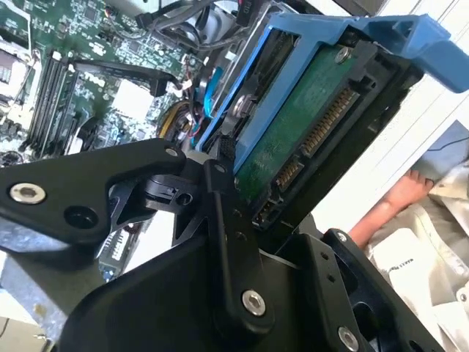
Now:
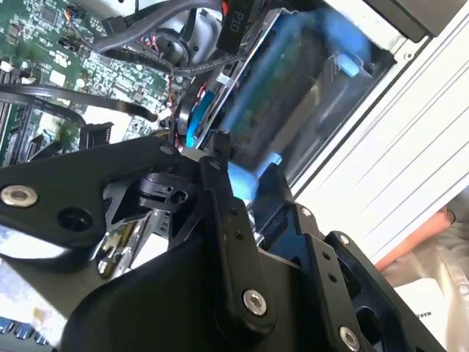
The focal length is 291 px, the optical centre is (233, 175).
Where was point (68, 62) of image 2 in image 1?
[104, 51]
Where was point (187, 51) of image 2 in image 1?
[198, 39]
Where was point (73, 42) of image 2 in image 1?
[108, 34]
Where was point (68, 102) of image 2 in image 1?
[103, 83]
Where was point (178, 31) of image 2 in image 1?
[192, 23]
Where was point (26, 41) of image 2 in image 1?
[71, 35]
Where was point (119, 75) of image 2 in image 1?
[144, 61]
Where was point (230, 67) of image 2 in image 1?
[235, 46]
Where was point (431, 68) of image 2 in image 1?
hidden
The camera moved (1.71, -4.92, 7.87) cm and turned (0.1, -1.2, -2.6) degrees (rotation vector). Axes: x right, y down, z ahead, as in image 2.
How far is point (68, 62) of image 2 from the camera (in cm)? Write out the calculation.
In image 1: (104, 51)
Lens distortion: small
Corrected for the turn = (104, 51) rotated by (-0.1, 1.2, 2.6) degrees = (117, 47)
Shift in x = 117 - 68 = 49 px
Pixels from centre = 117 - 233 = -116 px
Depth = (focal length * move right - pixels from centre * move ahead) / shift = (291 * 1.71 - (-116) * 7.87) / 49 = (497.61 - (-912.92)) / 49 = 1410.53 / 49 = 28.8 cm
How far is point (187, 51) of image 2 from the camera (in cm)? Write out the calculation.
In image 1: (198, 39)
Lens distortion: small
Corrected for the turn = (198, 39) rotated by (-0.1, 1.2, 2.6) degrees = (210, 39)
Shift in x = 210 - 187 = 23 px
Pixels from centre = 210 - 233 = -23 px
Depth = (focal length * move right - pixels from centre * move ahead) / shift = (291 * 1.71 - (-23) * 7.87) / 23 = (497.61 - (-181.01)) / 23 = 678.62 / 23 = 29.5 cm
